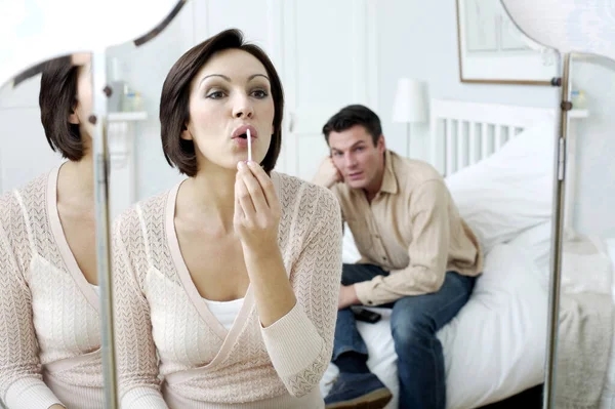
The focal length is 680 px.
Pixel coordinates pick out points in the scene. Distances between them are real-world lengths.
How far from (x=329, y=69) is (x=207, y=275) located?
0.47 m

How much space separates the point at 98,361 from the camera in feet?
2.12

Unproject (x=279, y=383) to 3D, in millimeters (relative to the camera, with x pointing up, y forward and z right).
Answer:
(-176, 666, -28)

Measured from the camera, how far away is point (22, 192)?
0.61 m

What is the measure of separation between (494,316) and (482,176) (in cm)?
24

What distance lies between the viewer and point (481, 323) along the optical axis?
1.04 m

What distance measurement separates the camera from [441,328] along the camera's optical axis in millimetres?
1021

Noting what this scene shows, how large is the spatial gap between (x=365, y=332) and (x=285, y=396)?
380 millimetres

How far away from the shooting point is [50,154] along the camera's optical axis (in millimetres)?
609

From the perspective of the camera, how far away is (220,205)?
62 cm

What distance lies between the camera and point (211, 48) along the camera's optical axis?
59cm

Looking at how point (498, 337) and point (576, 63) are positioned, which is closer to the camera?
point (576, 63)

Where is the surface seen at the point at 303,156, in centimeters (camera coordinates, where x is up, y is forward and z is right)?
(7, 97, -1)

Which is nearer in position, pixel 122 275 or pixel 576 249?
pixel 122 275

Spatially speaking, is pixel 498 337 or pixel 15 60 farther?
pixel 498 337

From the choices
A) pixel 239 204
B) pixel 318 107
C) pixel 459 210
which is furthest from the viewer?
pixel 459 210

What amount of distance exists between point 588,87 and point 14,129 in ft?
2.09

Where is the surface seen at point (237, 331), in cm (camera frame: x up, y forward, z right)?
(-12, 63, -7)

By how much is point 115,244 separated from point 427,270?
1.90 feet

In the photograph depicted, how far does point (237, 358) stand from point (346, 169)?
469 mm

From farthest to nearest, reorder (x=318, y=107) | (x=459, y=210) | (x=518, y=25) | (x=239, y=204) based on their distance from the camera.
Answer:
(x=459, y=210) > (x=318, y=107) > (x=518, y=25) > (x=239, y=204)

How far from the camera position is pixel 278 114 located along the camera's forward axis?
0.63 m

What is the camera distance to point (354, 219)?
3.65ft
